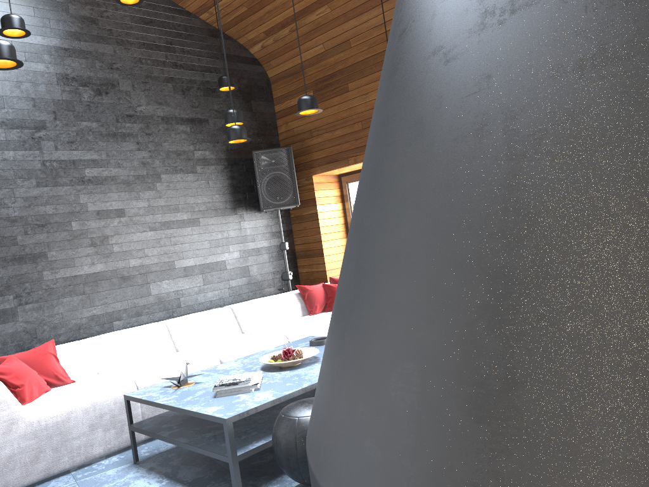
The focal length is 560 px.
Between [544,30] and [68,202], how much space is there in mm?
5384

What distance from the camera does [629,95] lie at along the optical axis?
1.49 ft

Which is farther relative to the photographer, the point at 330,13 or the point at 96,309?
the point at 330,13

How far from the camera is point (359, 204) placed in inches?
30.3

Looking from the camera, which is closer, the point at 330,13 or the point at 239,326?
the point at 239,326

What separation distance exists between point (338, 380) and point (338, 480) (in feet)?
0.38

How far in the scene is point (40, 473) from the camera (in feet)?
11.0

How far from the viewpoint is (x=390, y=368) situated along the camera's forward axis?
582mm

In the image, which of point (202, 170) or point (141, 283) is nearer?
point (141, 283)

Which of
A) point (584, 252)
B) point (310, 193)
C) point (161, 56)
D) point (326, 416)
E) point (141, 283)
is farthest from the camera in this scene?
point (310, 193)

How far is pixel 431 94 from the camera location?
62 centimetres

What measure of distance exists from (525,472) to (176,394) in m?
3.12

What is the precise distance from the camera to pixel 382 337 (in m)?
0.61

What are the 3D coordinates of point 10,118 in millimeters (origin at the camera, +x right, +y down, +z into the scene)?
(-2769, -1093, 4956)

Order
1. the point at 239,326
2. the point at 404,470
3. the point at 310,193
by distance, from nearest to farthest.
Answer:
the point at 404,470 → the point at 239,326 → the point at 310,193

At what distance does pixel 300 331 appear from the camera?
4895 mm

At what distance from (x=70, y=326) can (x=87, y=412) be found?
1.81m

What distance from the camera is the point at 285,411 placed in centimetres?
263

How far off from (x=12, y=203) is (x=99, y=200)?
0.77 meters

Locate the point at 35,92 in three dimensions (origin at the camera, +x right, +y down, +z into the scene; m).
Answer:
(-2.63, -1.37, 5.12)

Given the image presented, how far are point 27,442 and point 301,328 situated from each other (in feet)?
7.59

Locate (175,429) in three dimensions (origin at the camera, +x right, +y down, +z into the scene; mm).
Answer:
(-867, 1087, 3265)

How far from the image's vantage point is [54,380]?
3.96 metres
